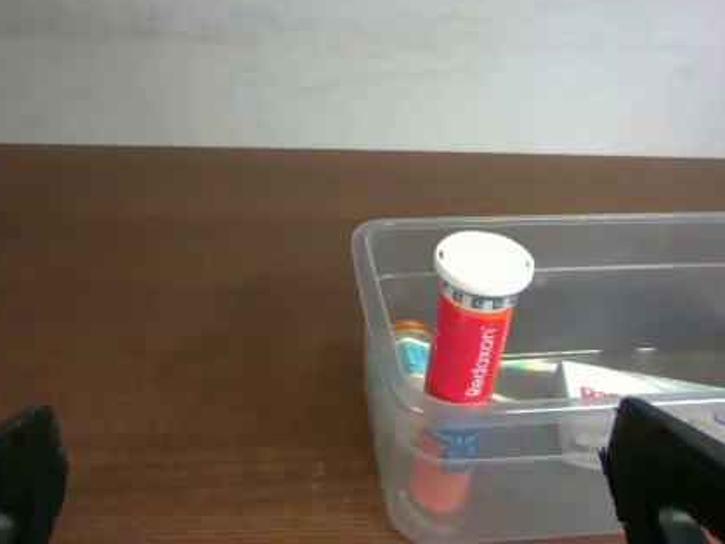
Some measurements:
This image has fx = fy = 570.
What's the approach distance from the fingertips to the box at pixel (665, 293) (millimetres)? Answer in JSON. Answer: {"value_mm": 218}
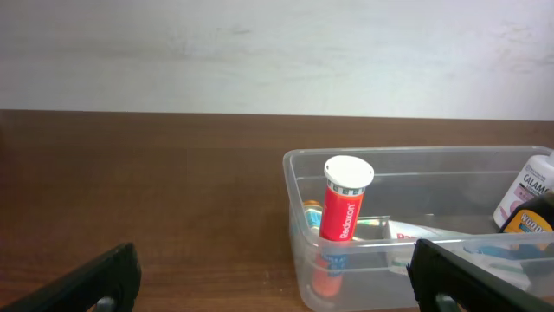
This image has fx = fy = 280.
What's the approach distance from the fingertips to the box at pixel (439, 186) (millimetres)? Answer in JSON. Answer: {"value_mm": 218}
